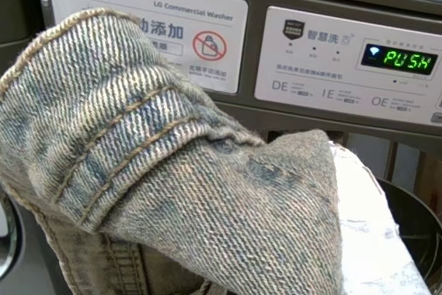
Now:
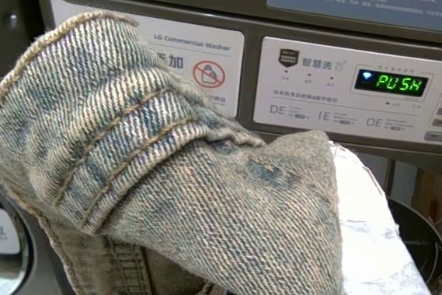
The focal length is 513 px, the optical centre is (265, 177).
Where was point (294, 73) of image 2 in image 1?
[299, 46]
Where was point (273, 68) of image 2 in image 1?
[276, 41]
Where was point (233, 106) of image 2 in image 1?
[234, 81]
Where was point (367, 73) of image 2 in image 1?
[374, 48]
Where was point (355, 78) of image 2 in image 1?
[362, 53]
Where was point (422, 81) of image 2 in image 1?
[432, 58]
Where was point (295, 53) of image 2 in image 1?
[300, 24]
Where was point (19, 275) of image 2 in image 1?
[5, 261]
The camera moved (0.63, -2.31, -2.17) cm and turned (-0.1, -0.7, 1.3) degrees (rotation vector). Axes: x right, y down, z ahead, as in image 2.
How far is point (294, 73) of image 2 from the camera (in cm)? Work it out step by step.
Match in image 1: (299, 46)
Lens distortion: small
With the camera's turn undone = (299, 46) rotated by (0.1, 0.7, -1.3) degrees = (302, 44)
Parallax in y = 44 - 73 = -29 px
Pixels from centre = 44 - 177 = -133 px
Depth = (focal length · move down - pixels from centre · move ahead) / parallax = (513 · (-2.31) - (-133) · (-2.17)) / (-29) = (-1185.03 - 288.61) / (-29) = -1473.64 / (-29) = 50.8 cm
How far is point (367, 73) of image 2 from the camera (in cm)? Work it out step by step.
Match in image 1: (374, 48)
Lens distortion: small
With the camera's turn undone = (374, 48) rotated by (0.1, 0.7, -1.3) degrees = (378, 44)
Parallax in y = 44 - 73 = -29 px
Pixels from centre = 44 - 177 = -133 px
Depth = (focal length · move down - pixels from centre · move ahead) / parallax = (513 · (-2.31) - (-133) · (-2.17)) / (-29) = (-1185.03 - 288.61) / (-29) = -1473.64 / (-29) = 50.8 cm
